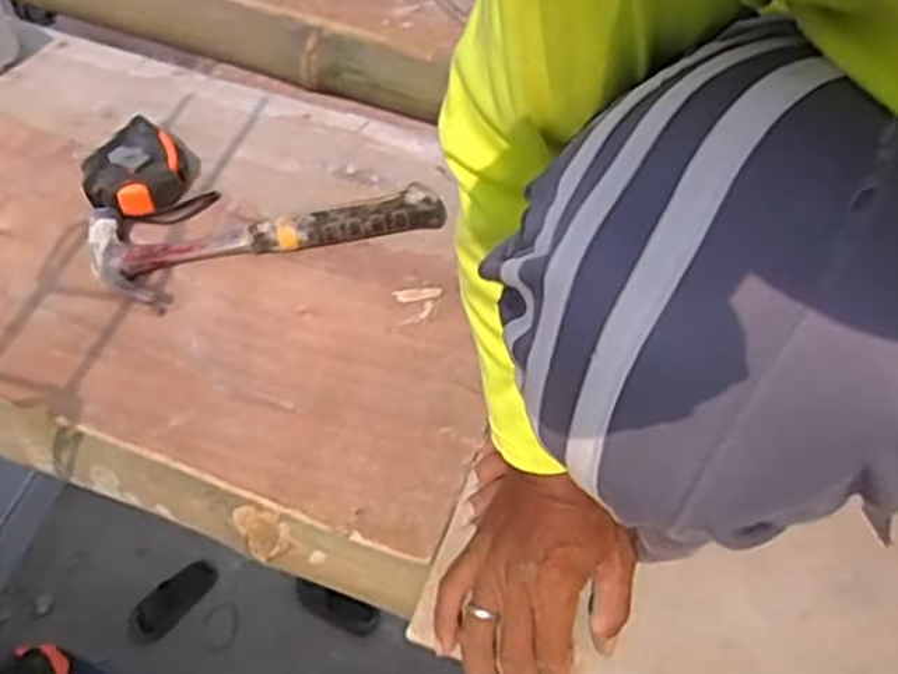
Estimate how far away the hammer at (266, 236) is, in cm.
68.1
